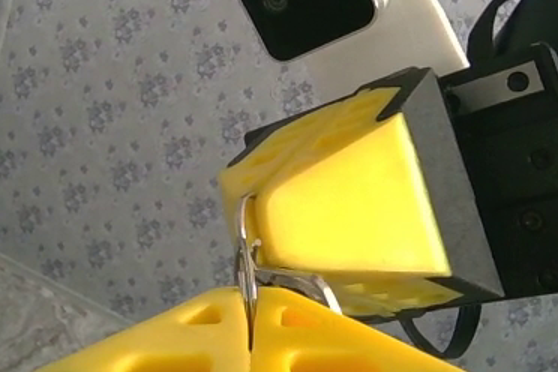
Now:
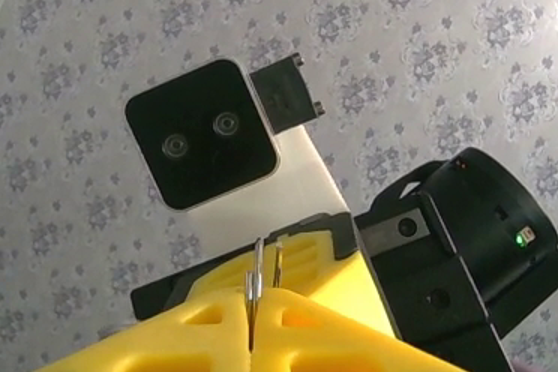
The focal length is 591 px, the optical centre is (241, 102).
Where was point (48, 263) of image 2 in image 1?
[105, 139]
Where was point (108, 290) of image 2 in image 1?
[163, 164]
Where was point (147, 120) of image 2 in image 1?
moved
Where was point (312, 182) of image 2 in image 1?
moved
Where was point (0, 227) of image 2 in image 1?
[57, 106]
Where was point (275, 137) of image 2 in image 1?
moved
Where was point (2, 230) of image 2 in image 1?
[59, 109]
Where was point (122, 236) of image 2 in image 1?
[173, 112]
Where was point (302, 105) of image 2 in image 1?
moved
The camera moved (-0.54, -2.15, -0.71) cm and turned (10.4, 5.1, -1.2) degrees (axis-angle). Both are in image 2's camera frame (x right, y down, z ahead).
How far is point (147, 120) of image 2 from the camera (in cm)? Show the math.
In image 1: it moved, so can't triangulate
Estimated depth ≈ 19.4 cm
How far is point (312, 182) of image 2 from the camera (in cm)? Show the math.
In image 1: it moved, so can't triangulate
Estimated depth ≈ 19.3 cm
